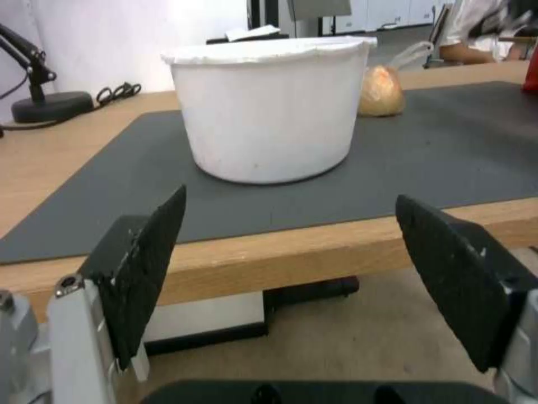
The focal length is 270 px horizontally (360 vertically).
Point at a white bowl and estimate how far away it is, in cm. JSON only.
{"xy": [269, 113], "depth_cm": 24.2}
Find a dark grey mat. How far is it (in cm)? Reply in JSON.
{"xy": [448, 151], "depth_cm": 32.9}
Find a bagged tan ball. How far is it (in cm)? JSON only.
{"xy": [380, 90], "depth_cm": 42.4}
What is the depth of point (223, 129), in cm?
25.3
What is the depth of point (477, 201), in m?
0.246
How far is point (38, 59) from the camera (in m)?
0.573
